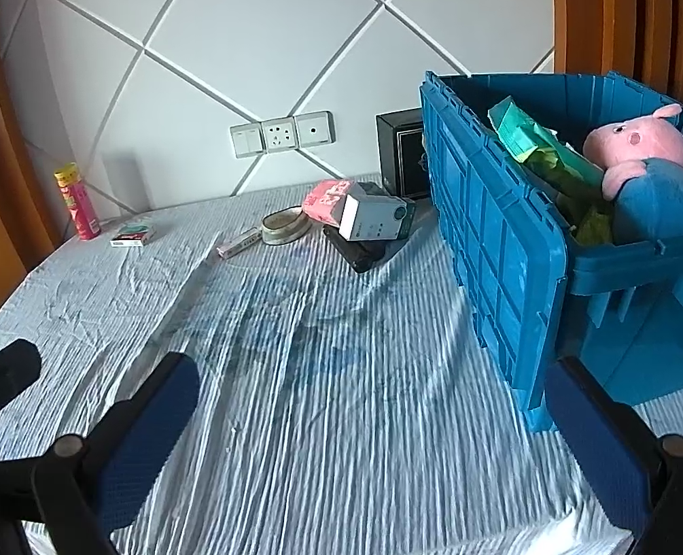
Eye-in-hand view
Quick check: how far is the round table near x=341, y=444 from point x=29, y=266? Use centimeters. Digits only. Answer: 104.4
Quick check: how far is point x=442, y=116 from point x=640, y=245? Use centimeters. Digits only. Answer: 33.9
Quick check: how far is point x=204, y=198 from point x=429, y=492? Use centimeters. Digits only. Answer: 88.9
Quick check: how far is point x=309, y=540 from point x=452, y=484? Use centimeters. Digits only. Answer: 16.0
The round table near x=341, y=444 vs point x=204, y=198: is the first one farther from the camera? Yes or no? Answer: No.
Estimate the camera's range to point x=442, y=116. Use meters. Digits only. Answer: 0.495
